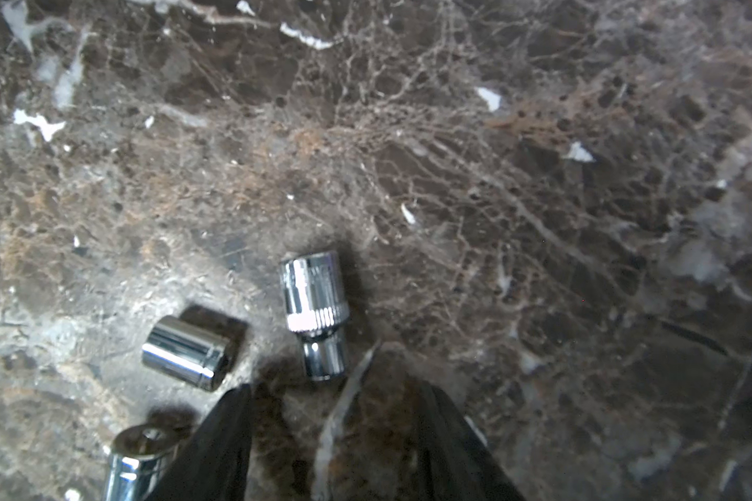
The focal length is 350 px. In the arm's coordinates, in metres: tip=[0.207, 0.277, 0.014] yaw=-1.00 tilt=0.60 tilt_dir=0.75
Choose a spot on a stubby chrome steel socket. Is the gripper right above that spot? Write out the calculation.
Stubby chrome steel socket: pixel (315, 307)
Where the gripper would land: (333, 394)
Error right in the picture ≈ -0.003 m
Error up in the picture ≈ 0.025 m
Picture right, in the arm's axes = (cos(yaw), sin(yaw)) = (cos(-1.00), sin(-1.00)) = (0.540, -0.841)
Picture up, in the arm's axes = (-sin(yaw), cos(yaw)) = (0.841, 0.540)
Move = error right × picture right + error up × picture up = -0.003 × (0.540, -0.841) + 0.025 × (0.841, 0.540) = (0.019, 0.016) m
Goal = tip + move = (0.207, 0.277) + (0.019, 0.016) = (0.226, 0.293) m
Distance to move = √(0.019² + 0.016²) = 0.025 m
Lined up (within 0.02 m)? 0.025 ≥ 0.02, so no
